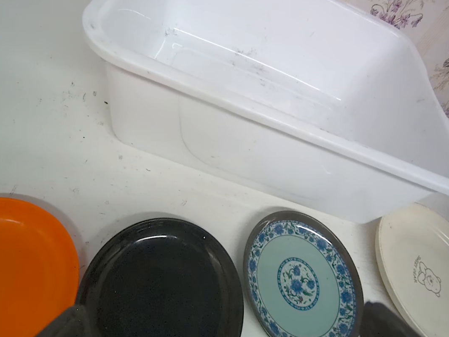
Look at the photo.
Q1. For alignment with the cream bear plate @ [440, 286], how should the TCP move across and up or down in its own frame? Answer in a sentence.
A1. Aligning the claw with the cream bear plate @ [440, 286] in the end effector's frame takes 12.0 in to the right and 9.6 in down.

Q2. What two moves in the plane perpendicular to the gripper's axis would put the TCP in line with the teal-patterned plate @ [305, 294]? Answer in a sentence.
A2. The gripper should go 3.5 in to the right and 7.3 in down.

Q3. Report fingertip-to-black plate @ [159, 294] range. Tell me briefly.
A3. 7.6 in in a straight line.

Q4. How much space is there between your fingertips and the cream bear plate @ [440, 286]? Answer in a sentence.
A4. The gap is 17.7 in.

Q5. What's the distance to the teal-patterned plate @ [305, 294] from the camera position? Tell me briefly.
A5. 12.6 in.

